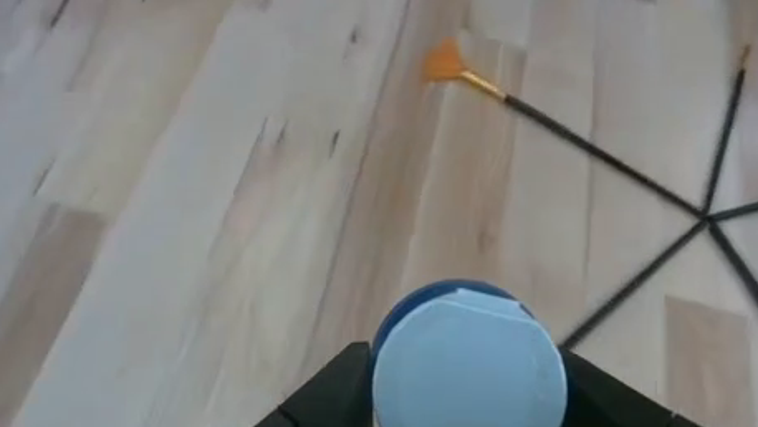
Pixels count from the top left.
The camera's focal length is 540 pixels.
- Please say distance from gripper finger tip until the white cap located at 469,381.
- approximately 3.2 centimetres
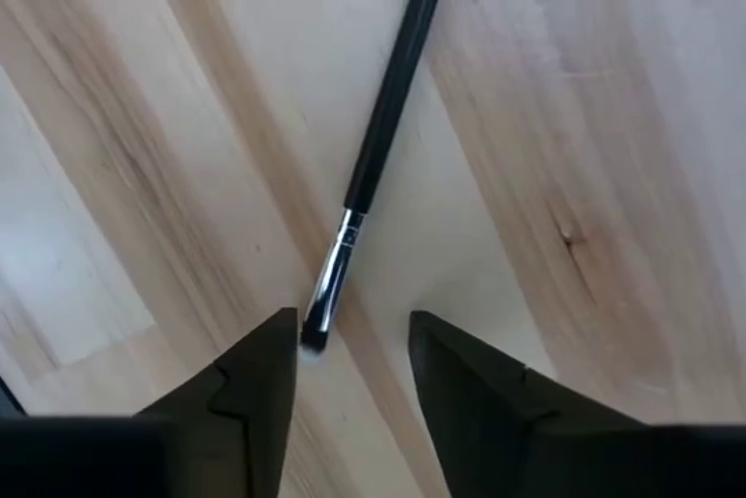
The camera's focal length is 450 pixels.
- Please say distance from gripper finger tip until the brush located at 365,180.
- approximately 3.6 centimetres
